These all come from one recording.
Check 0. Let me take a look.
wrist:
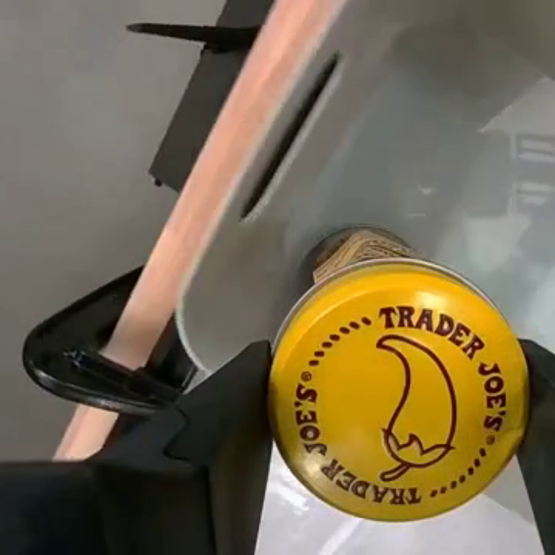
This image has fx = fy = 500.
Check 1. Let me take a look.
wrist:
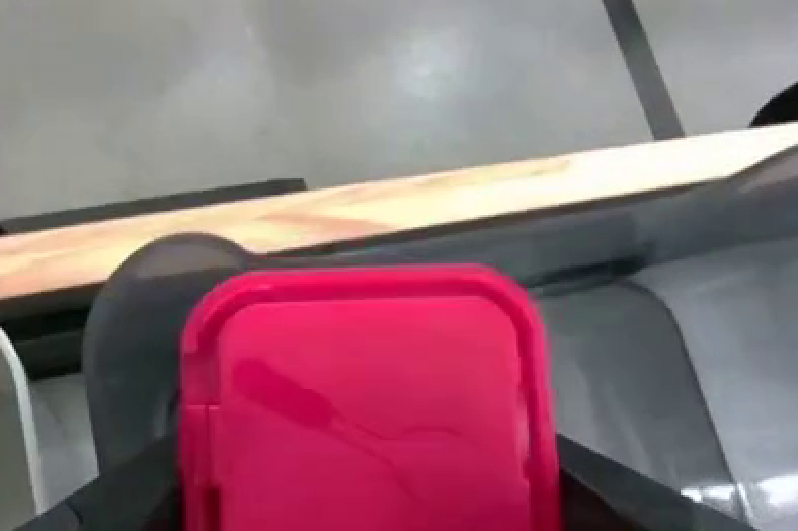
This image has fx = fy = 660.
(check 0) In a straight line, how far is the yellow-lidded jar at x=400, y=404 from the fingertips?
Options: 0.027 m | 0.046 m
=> 0.027 m
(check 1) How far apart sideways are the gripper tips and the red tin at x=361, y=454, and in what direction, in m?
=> Left by 0.003 m.
